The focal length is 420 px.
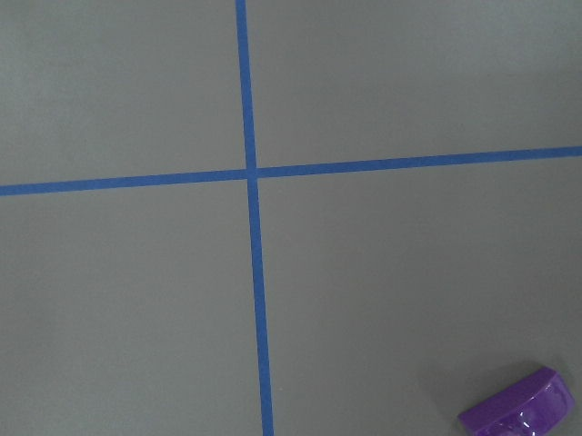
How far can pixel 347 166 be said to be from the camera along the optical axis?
40.5 centimetres

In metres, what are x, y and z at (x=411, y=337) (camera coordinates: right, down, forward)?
(0.111, 0.109, 0.392)

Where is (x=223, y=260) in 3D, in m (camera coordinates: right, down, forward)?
(-0.064, 0.038, 0.399)

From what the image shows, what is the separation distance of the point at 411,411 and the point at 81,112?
0.423 metres

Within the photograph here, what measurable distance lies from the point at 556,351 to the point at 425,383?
12.7cm

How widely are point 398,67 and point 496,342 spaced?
277 millimetres

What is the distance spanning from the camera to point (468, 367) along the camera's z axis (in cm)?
39.1

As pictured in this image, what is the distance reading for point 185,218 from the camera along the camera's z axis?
1.320ft

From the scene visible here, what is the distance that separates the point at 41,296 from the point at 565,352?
49.3 centimetres

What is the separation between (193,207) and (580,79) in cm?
39.6

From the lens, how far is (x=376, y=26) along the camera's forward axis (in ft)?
1.363

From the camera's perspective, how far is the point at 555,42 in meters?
0.413

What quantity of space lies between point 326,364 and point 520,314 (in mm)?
187

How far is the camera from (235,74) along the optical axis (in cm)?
41.3

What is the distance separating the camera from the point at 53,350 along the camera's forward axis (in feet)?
1.292

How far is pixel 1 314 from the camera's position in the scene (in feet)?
1.301

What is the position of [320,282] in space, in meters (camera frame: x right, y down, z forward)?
(0.027, 0.059, 0.397)

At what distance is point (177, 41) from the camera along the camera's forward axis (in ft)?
1.365
